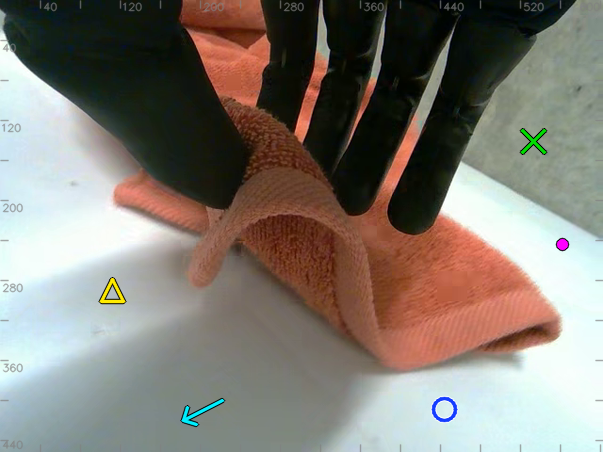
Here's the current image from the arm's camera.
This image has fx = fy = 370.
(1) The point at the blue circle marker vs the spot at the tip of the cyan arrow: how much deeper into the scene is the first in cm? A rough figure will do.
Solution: About 4 centimetres.
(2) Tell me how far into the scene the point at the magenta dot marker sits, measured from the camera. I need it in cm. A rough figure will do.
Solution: About 41 centimetres.
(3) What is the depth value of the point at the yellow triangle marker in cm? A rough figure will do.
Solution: About 17 centimetres.
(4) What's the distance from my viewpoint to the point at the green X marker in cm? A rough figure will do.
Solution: About 52 centimetres.
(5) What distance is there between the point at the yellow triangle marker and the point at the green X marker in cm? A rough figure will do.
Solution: About 57 centimetres.
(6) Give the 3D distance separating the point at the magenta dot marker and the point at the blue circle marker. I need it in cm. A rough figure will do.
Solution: About 33 centimetres.
